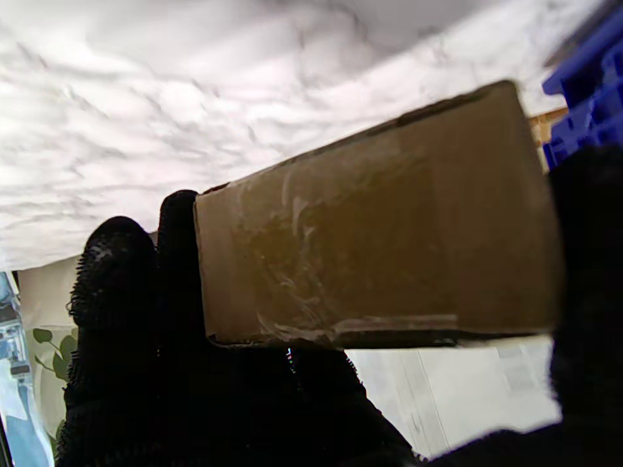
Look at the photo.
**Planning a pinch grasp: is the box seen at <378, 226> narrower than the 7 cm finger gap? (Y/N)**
Y

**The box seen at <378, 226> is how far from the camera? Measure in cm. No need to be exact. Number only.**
7

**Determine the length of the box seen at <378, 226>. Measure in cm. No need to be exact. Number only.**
8

